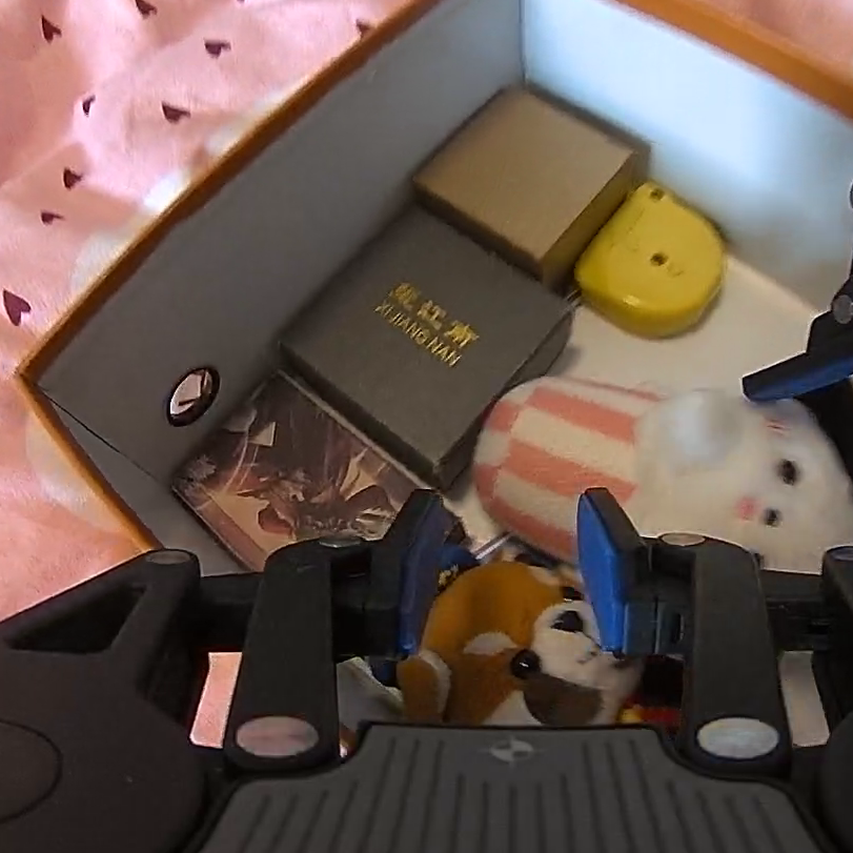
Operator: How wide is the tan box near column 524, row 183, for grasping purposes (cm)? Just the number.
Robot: 6.4
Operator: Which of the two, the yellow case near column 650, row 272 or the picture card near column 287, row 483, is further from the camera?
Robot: yellow case
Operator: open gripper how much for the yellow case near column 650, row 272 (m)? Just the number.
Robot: 0.051
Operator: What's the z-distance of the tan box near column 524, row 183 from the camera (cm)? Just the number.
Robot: 27.8
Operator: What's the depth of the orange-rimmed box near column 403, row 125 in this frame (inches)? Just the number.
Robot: 10.2
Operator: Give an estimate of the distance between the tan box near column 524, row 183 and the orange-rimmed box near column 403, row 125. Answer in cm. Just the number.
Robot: 4.8
